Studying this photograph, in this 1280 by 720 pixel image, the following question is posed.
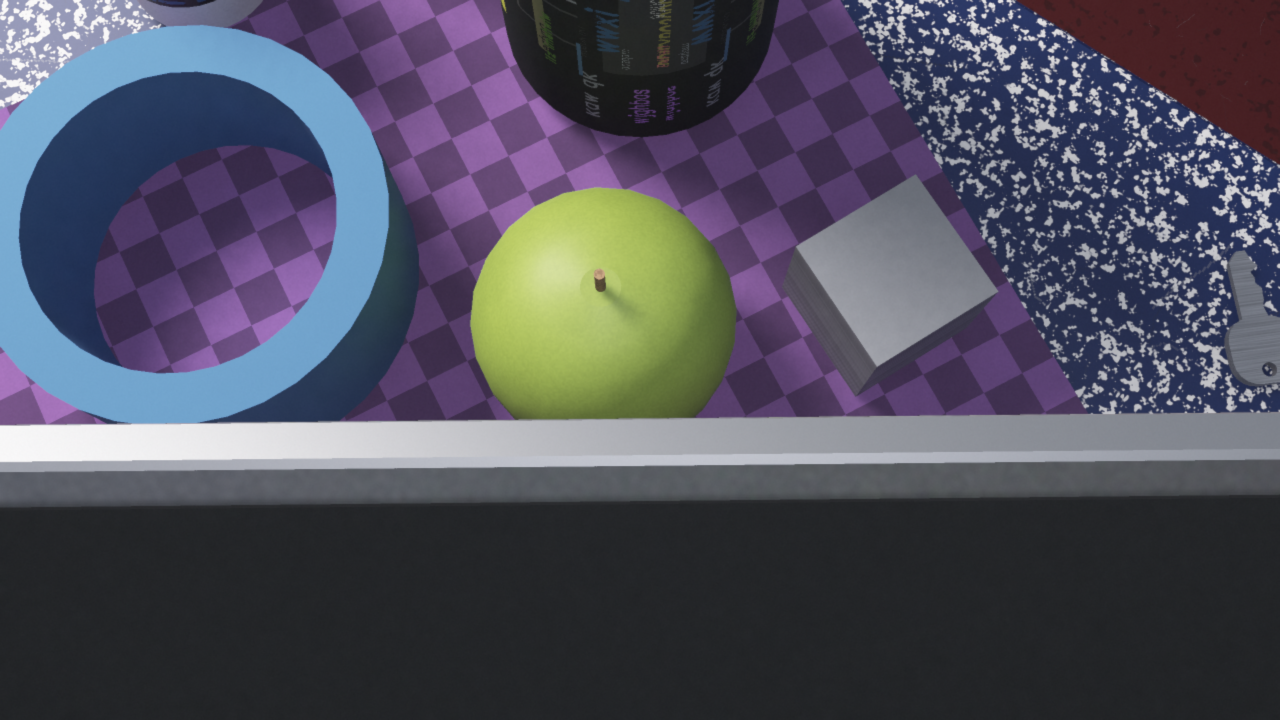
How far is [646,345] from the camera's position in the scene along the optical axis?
324 millimetres

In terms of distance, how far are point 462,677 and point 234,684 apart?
3.7 centimetres

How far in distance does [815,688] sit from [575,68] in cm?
18.2

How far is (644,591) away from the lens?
0.211 m

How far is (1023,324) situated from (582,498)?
0.222 meters

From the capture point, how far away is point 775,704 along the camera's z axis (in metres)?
0.237

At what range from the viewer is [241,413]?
13.07 inches

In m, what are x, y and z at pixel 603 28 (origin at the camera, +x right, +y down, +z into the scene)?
(-0.008, -0.077, 0.329)

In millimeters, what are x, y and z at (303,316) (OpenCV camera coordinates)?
(-79, -10, 335)

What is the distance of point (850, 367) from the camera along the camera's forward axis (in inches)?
14.47

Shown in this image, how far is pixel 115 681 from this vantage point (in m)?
0.230

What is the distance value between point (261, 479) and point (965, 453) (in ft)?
0.307

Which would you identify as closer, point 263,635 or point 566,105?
point 263,635

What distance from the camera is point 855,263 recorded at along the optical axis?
35.1 cm

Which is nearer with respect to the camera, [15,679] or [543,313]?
[15,679]

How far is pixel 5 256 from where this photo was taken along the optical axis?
339 mm

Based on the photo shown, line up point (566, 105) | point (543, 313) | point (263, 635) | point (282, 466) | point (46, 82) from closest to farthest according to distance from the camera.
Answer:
point (282, 466) < point (263, 635) < point (543, 313) < point (46, 82) < point (566, 105)

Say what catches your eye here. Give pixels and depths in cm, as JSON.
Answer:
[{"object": "cube", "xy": [886, 285], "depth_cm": 34.9}]
